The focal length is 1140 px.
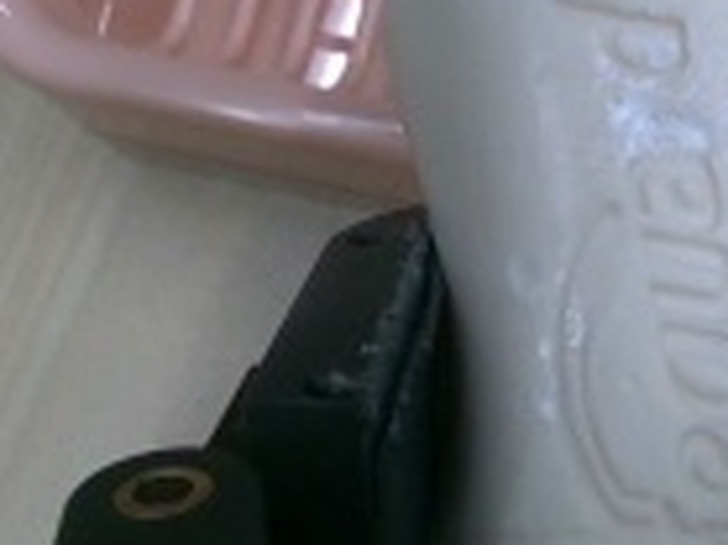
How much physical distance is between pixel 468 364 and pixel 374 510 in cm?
1.5

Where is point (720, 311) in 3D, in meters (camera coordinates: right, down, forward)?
(0.024, 0.003, 0.073)

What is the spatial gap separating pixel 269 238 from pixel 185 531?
0.360 ft

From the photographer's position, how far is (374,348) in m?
0.075

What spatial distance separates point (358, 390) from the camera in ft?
0.230

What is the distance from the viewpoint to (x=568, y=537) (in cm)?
7.3

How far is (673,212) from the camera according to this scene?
75 millimetres

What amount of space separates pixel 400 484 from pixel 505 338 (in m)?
0.012

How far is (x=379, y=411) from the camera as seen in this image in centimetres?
7.1

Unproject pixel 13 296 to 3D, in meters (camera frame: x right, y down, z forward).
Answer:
(-0.051, 0.003, 0.182)

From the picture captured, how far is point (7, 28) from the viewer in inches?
6.06

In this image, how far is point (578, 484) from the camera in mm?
73

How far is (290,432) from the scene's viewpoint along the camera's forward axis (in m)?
0.070

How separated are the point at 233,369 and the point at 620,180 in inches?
4.15

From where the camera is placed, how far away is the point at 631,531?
7.2 centimetres

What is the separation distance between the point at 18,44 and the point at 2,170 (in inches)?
1.42

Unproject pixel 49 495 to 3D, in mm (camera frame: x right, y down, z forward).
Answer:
(-44, 32, 177)

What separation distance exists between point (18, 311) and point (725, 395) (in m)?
0.132
